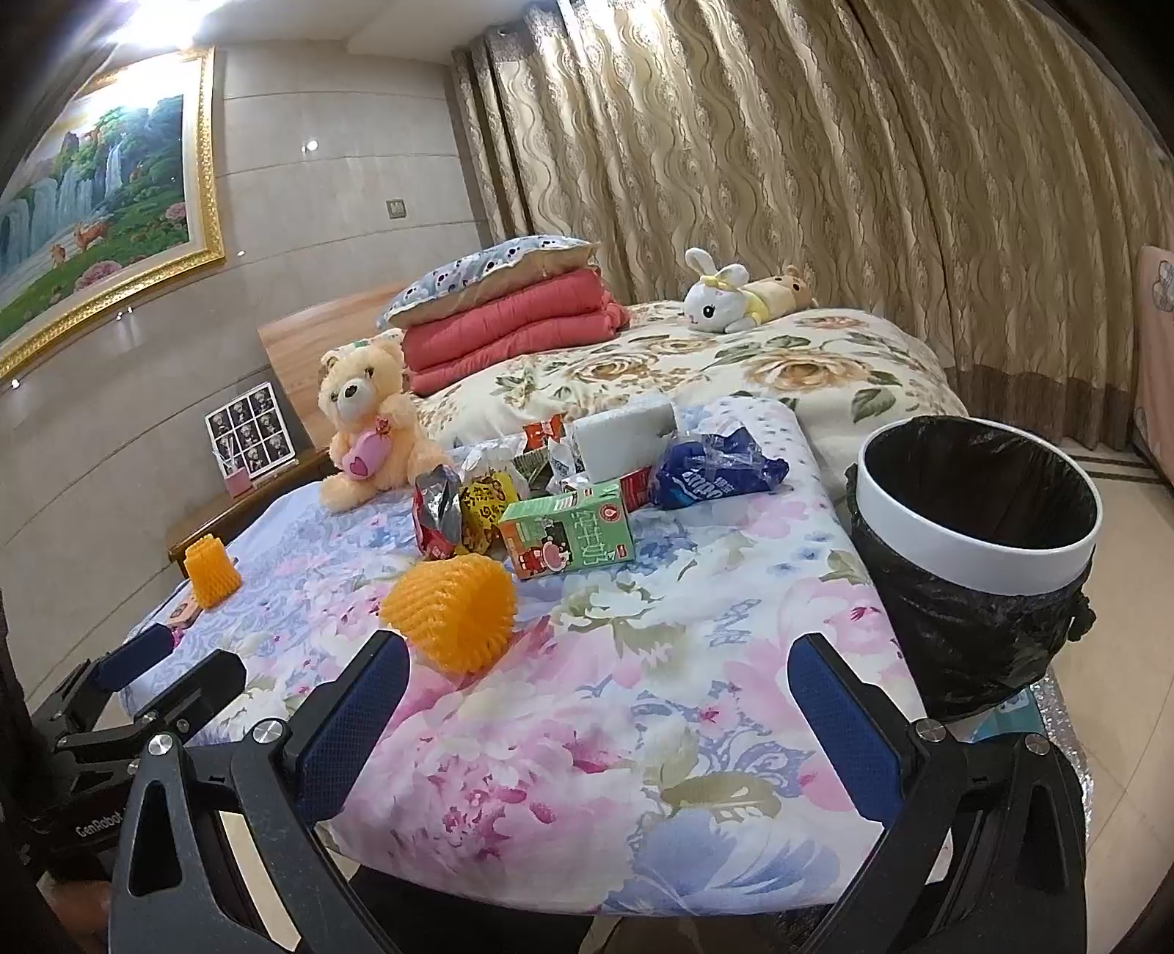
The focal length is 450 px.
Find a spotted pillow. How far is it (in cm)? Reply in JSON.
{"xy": [483, 276], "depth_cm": 98.7}
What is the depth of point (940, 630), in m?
0.196
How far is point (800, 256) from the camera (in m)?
1.275
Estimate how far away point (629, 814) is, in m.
0.146
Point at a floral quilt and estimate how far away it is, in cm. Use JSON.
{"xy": [637, 763], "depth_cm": 16.8}
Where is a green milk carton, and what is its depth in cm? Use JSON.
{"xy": [580, 528], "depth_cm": 30.0}
